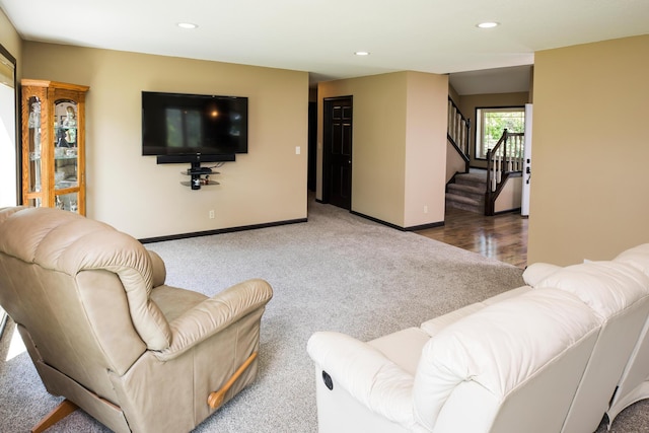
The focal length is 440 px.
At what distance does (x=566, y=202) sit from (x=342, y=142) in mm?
4385

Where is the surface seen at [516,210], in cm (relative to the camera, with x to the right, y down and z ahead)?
(371, -12, 851)

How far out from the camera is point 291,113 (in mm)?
6777

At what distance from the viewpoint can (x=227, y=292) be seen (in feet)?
7.27

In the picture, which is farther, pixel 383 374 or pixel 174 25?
pixel 174 25

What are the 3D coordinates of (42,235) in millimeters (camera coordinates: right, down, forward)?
(-1098, 75, 1716)

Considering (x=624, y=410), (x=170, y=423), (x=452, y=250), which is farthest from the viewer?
(x=452, y=250)

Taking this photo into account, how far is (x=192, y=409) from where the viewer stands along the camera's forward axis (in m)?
2.04

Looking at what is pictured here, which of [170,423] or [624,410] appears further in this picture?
[624,410]

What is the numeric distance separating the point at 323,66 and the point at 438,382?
18.6ft

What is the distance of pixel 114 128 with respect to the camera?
5324 mm

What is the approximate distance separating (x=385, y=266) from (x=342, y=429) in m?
3.25

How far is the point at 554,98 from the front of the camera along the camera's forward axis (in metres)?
4.44

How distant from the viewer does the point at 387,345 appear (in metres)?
2.09

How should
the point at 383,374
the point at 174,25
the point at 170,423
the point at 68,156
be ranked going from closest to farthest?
the point at 383,374
the point at 170,423
the point at 174,25
the point at 68,156

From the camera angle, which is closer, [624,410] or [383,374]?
[383,374]

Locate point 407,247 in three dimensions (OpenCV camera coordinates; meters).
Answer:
(1.07, 0.41, 5.71)

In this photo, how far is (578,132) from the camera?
4.26 meters

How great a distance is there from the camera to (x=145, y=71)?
5438 millimetres

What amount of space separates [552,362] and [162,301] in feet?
6.62

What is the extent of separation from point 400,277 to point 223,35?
296 cm

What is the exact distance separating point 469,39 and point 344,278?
259 cm

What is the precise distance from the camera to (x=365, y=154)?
7410mm
